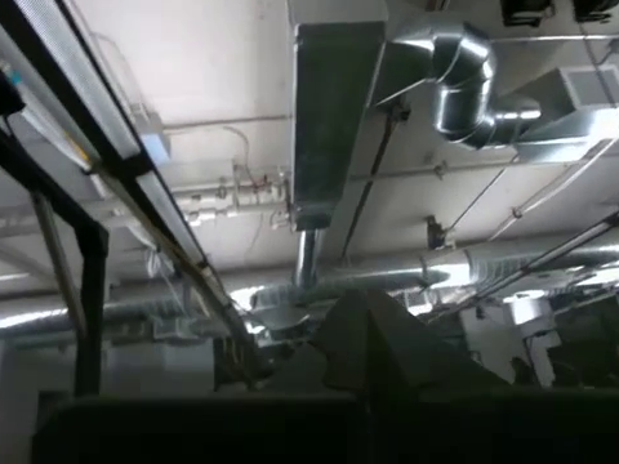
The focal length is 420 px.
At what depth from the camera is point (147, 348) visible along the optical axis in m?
5.10

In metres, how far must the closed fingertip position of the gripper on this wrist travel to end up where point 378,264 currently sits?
4.60

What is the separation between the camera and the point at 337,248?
4320 millimetres

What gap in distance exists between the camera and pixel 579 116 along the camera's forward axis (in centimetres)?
211.6

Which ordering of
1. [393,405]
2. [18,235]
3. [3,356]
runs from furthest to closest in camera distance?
[3,356] > [18,235] > [393,405]

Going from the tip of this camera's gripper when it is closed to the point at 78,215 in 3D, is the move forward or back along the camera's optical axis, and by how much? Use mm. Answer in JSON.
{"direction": "forward", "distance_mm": 705}

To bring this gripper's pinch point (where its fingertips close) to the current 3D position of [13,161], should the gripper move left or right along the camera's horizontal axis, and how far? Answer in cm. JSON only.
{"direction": "left", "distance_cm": 44.0}

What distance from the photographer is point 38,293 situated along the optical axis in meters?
4.18

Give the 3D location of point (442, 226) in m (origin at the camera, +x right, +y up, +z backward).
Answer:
(1.326, 0.057, -4.093)

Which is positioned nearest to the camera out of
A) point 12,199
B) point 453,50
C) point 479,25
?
point 453,50

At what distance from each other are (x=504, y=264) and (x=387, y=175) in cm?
211.8

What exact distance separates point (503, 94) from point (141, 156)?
1893mm

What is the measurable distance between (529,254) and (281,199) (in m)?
2.84

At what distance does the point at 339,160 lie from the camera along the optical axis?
7.365 ft

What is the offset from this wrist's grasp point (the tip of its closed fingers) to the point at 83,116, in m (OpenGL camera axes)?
(-0.675, 0.357, -1.132)

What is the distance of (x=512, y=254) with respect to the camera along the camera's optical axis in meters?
4.37

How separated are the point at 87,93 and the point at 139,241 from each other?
2.77 metres

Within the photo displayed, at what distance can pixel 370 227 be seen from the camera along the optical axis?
3932 mm

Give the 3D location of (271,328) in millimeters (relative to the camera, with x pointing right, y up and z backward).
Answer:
(-452, -1160, -5056)

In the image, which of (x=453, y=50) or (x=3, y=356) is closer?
(x=453, y=50)

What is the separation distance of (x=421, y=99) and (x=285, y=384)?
257.1 centimetres

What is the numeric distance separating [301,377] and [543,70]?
274.0cm

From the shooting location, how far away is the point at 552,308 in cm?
496.0

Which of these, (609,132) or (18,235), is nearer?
(609,132)

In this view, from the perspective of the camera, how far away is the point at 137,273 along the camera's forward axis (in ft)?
14.48

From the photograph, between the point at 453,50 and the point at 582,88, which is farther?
the point at 582,88

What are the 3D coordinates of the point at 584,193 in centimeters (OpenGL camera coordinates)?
(255.9, 35.3, -376.3)
